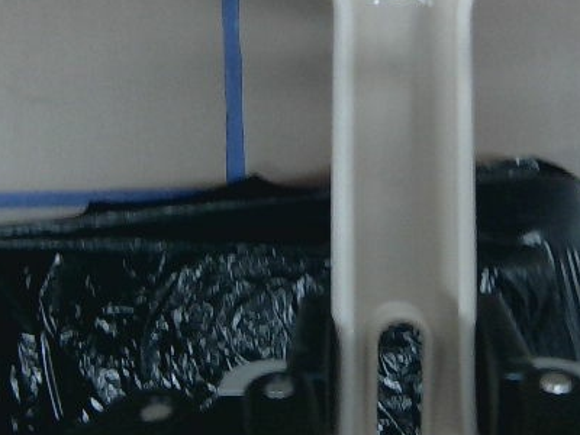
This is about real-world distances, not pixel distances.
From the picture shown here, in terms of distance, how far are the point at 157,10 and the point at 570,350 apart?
0.981ft

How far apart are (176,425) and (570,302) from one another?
0.266m

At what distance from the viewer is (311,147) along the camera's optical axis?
396mm

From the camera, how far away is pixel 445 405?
0.153 m

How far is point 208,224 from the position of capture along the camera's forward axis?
36.7cm

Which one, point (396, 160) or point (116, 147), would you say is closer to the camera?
point (396, 160)

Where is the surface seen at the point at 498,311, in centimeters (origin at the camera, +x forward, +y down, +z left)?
(14.1, 2.0, -4.4)

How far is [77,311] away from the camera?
376mm

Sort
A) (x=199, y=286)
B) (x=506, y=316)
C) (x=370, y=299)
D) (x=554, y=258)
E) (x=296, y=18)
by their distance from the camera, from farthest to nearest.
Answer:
(x=296, y=18), (x=199, y=286), (x=554, y=258), (x=370, y=299), (x=506, y=316)

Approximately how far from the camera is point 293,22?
0.392m

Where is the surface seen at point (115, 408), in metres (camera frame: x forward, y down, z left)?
(0.109, 0.030, 0.027)

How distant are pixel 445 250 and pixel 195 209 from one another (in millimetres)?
233

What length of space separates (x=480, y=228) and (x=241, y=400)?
237 millimetres

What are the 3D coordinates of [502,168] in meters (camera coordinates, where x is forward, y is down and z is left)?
(0.357, -0.026, -0.116)

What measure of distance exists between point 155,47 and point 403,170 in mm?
283

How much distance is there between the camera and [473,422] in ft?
0.469

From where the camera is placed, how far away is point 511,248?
32.1 centimetres

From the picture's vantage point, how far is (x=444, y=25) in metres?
0.155

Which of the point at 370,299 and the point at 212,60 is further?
the point at 212,60

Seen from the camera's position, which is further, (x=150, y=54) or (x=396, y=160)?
(x=150, y=54)

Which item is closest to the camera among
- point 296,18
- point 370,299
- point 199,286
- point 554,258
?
point 370,299

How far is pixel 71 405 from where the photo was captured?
1.248 ft

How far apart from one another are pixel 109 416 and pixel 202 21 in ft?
1.084
